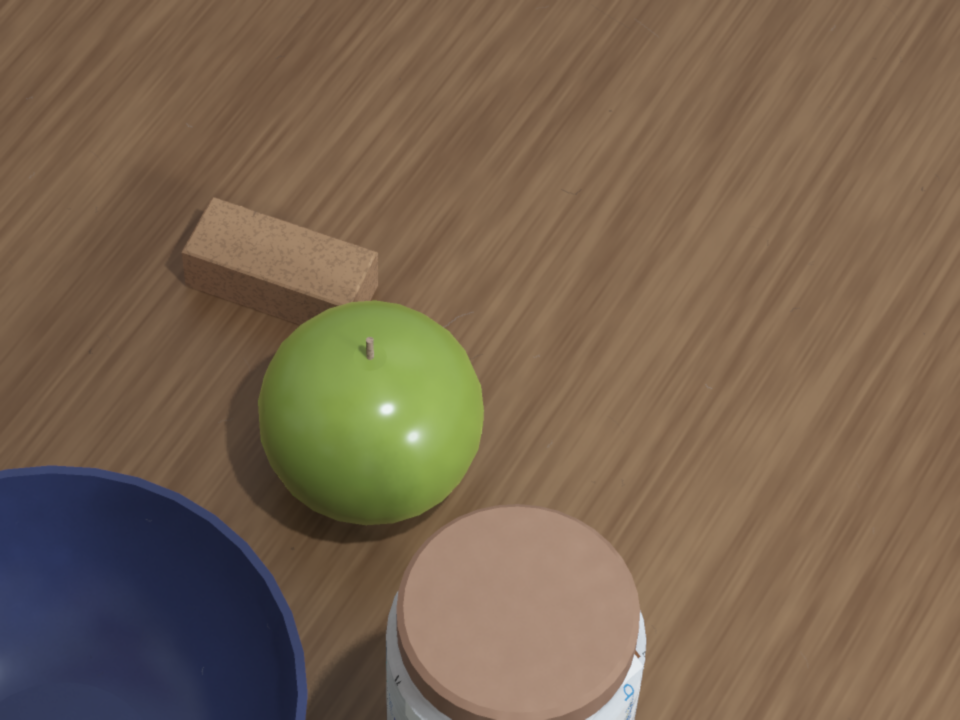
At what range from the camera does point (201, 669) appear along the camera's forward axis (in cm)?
86.9

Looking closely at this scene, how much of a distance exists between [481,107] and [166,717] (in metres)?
0.283

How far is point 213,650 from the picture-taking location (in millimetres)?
866

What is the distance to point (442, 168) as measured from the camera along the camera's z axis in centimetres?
100.4

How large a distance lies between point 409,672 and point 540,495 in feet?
0.560

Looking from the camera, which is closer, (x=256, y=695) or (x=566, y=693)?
(x=566, y=693)

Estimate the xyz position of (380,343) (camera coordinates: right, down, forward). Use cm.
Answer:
(-3.3, -0.5, 87.5)

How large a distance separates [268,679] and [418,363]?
0.380ft

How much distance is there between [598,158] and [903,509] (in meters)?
0.185

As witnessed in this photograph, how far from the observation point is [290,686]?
2.709 feet

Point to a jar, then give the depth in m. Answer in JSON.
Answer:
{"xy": [515, 623], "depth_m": 0.765}

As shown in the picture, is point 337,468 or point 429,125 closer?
point 337,468

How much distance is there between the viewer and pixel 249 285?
0.953 meters

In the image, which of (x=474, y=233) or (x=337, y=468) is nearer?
(x=337, y=468)

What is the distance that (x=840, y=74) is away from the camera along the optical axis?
1.034m

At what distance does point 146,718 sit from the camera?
2.858 feet

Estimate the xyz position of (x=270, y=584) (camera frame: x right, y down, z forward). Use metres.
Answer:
(-0.067, 0.071, 0.835)

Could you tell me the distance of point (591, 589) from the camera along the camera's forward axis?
77.2 centimetres
